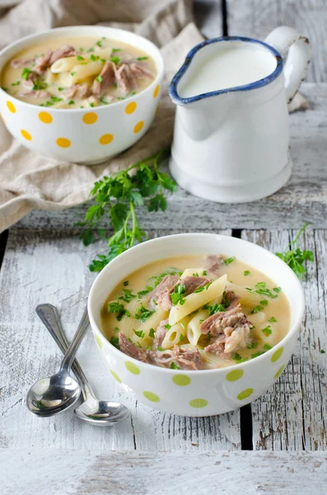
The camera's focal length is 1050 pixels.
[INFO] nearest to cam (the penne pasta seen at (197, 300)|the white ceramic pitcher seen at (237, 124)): the penne pasta
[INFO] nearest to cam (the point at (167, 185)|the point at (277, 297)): the point at (277, 297)
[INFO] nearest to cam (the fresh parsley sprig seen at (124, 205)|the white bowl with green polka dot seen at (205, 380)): the white bowl with green polka dot
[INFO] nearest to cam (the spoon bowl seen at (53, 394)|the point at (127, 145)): the spoon bowl seen at (53, 394)
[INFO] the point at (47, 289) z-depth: 81 centimetres
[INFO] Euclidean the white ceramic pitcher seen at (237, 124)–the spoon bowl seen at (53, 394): 25 centimetres
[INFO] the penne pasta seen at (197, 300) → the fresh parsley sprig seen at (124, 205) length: 19 centimetres
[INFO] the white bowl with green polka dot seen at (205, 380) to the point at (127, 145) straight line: 30 centimetres
